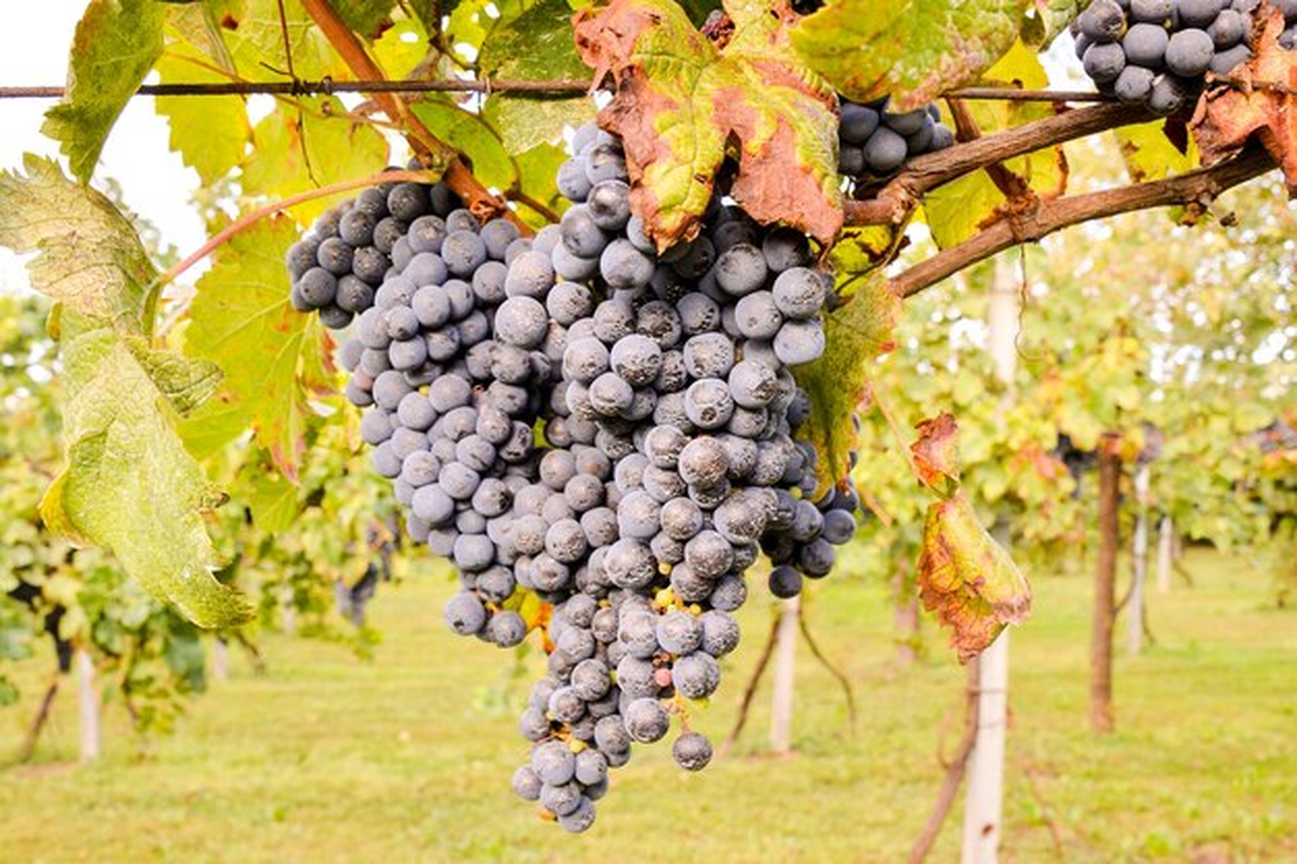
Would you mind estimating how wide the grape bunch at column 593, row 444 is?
Around 14.6 centimeters
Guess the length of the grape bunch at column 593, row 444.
Around 21.2 centimeters
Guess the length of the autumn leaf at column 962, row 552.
Around 8.0 centimeters
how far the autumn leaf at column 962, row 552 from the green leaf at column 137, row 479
Around 27.6 centimeters
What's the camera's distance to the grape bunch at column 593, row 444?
Around 66.2 centimeters
